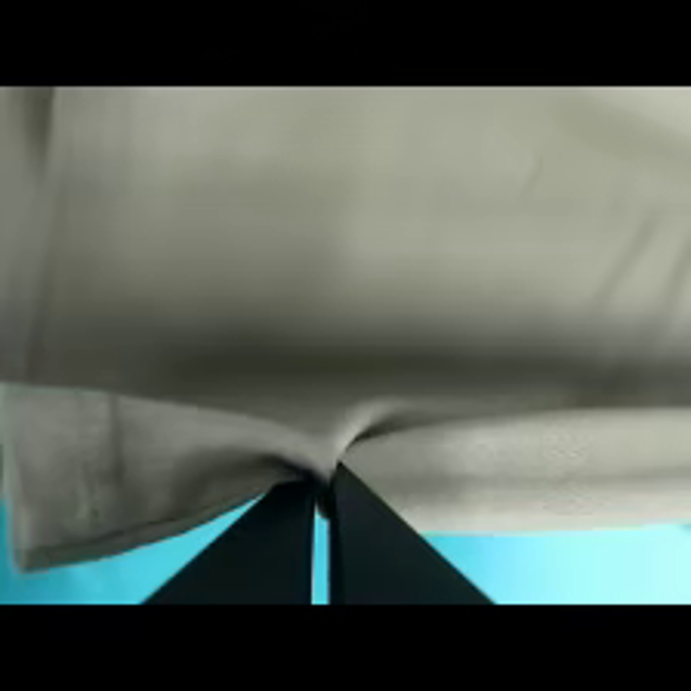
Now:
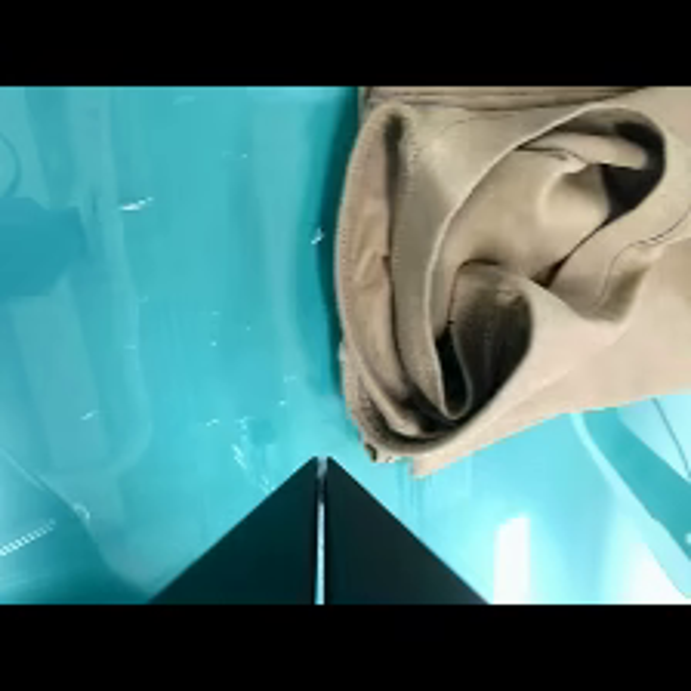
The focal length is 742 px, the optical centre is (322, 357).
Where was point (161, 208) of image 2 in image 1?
out of view
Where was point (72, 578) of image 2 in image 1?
out of view
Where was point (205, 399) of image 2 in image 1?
out of view
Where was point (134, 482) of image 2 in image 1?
out of view
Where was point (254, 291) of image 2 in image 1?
out of view
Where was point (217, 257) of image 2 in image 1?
out of view
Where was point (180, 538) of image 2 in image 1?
out of view
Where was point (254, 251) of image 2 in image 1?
out of view
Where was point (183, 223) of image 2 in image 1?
out of view
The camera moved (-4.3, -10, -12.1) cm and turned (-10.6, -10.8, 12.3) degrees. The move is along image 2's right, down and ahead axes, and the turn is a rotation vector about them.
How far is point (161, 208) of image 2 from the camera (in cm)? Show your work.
In image 1: out of view, so can't triangulate
Estimated depth ≈ 27.1 cm
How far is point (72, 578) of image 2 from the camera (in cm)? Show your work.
In image 1: out of view, so can't triangulate
Estimated depth ≈ 30.6 cm
